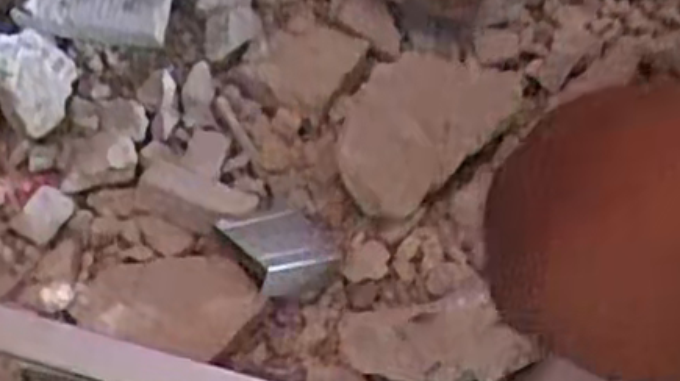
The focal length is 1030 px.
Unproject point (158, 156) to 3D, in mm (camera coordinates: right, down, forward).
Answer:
(-160, -29, 919)

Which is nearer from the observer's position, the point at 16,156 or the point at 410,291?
the point at 410,291

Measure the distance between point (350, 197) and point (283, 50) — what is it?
0.16 metres

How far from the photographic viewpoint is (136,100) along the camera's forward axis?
0.94 m

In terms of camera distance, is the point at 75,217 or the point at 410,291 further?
the point at 75,217

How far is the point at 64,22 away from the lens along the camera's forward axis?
3.236 feet

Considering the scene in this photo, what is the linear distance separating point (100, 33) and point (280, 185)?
252 millimetres

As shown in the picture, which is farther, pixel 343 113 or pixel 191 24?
pixel 191 24

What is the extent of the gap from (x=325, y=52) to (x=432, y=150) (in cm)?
13.9

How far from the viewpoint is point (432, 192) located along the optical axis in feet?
2.79

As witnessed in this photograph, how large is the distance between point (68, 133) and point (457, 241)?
380mm

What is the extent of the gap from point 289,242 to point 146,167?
0.17m

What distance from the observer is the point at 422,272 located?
834 mm

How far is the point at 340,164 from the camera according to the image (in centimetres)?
87.9

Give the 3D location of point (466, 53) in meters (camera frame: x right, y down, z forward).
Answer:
(0.113, -0.121, 0.920)

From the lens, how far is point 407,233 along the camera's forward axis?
2.784 ft

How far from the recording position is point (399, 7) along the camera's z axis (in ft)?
3.00

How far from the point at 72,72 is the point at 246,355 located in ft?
1.08

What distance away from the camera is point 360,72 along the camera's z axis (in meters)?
0.89

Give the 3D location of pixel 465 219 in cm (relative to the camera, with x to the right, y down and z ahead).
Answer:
(10.2, 2.4, 83.3)

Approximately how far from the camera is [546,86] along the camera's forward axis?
2.793 ft
